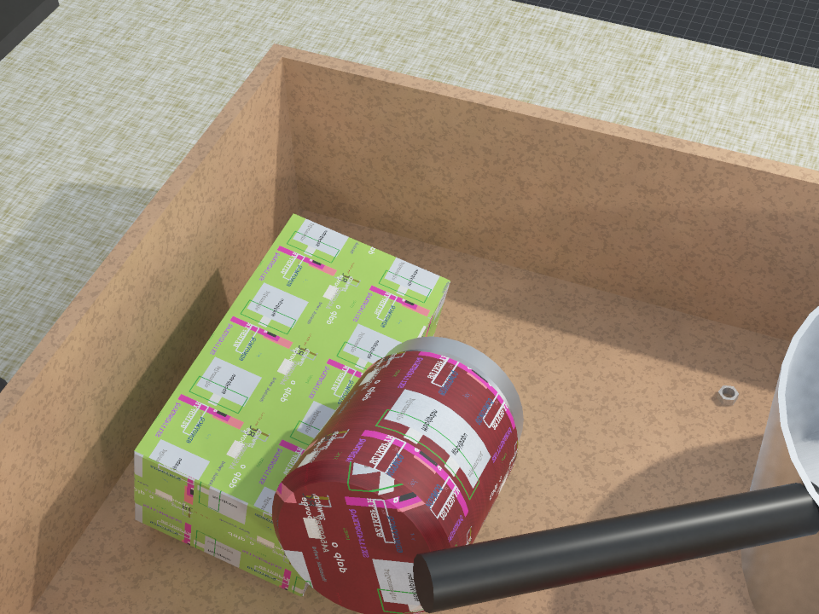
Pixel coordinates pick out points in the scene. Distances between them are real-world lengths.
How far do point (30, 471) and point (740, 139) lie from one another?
508 mm

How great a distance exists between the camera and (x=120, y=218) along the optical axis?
81.3 centimetres

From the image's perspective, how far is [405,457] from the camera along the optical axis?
0.509 m

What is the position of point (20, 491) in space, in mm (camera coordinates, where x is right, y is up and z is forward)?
(-177, -84, 584)

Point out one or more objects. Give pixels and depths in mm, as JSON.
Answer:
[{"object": "nut", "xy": [728, 390], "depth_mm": 702}, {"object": "box", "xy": [274, 390], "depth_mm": 619}]

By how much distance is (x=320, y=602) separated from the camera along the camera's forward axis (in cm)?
62.3

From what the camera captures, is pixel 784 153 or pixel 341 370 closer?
pixel 341 370

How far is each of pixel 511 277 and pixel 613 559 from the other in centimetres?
29.9

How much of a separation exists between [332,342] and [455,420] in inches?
4.87

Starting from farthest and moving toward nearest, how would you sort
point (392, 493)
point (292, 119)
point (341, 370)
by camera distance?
point (292, 119) > point (341, 370) > point (392, 493)

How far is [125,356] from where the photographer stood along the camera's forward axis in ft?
2.115

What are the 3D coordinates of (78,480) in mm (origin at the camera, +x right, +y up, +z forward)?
(-163, -85, 633)

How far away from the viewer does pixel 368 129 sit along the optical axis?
2.421ft

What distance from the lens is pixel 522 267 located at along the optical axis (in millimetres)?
770

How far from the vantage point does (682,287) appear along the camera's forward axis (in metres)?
0.731

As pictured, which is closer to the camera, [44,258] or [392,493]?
[392,493]

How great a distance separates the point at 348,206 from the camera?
0.792 meters

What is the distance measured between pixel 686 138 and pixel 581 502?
0.995 ft
